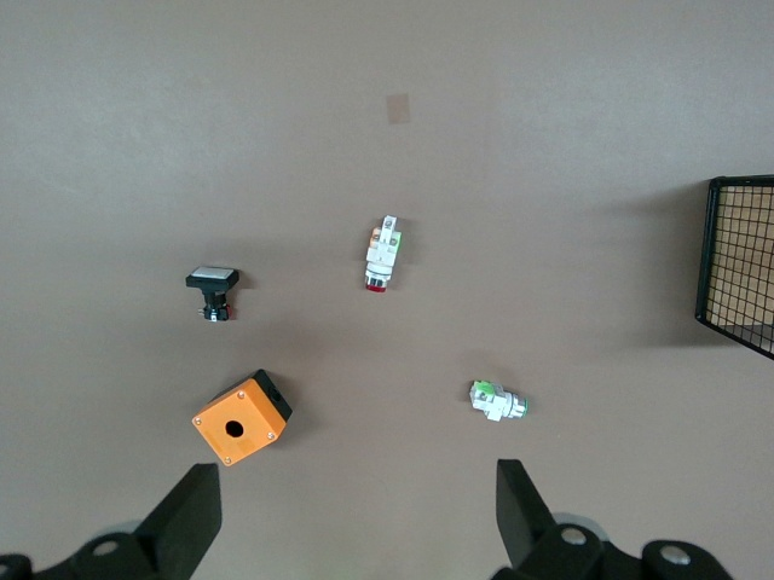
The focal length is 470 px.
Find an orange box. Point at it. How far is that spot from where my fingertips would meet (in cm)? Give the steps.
Where the fingertips would meet: pixel (361, 472), depth: about 16.4 cm
Orange box: pixel (246, 417), depth: about 52.8 cm
Ahead = object depth - fingertip depth = 52.8 - 16.4 = 36.4 cm
Right of the fingertips: about -15.3 cm
Down from the fingertips: about 7.6 cm
Total distance = sqrt(ahead^2 + right^2 + down^2) = sqrt(36.4^2 + (-15.3)^2 + 7.6^2) = 40.2 cm
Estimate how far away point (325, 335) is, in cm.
56.2
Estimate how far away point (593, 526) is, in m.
0.597
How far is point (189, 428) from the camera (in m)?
0.608
